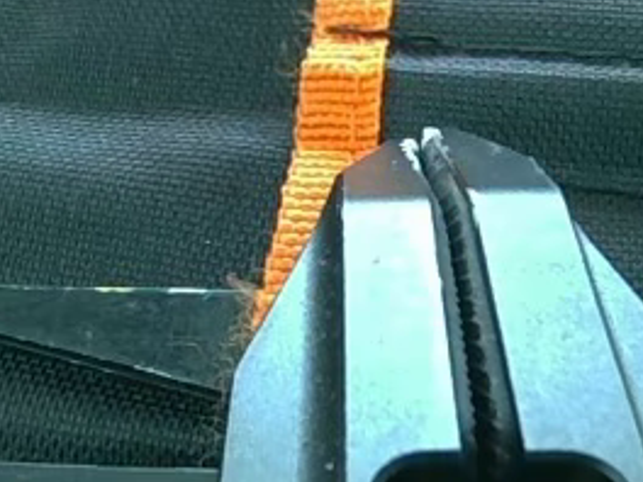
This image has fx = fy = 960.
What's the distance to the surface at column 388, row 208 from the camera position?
Roughly 0.077 metres.
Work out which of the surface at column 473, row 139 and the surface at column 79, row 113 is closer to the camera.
The surface at column 473, row 139.
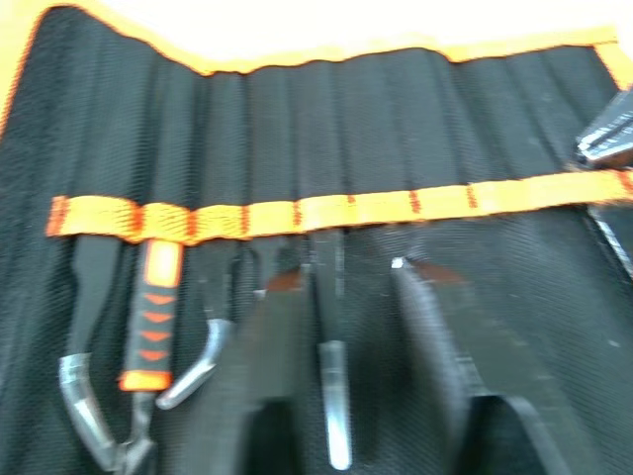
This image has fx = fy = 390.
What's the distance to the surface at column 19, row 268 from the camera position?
Roughly 0.090 metres.
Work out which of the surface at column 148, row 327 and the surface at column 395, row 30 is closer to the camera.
The surface at column 148, row 327.
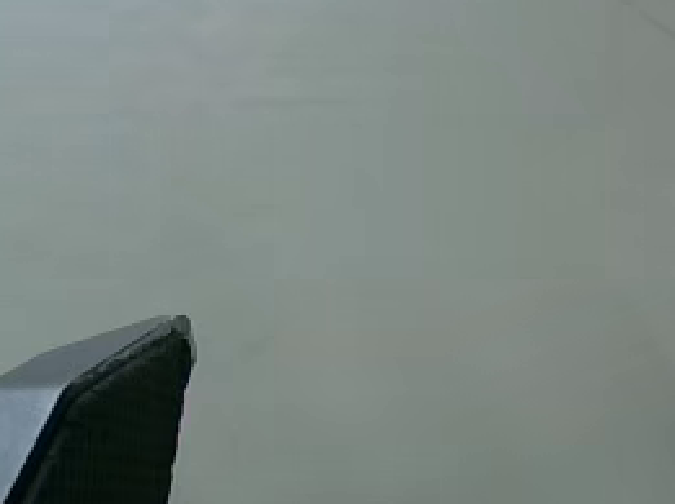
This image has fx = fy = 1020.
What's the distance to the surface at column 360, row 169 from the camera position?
Roughly 0.167 metres.
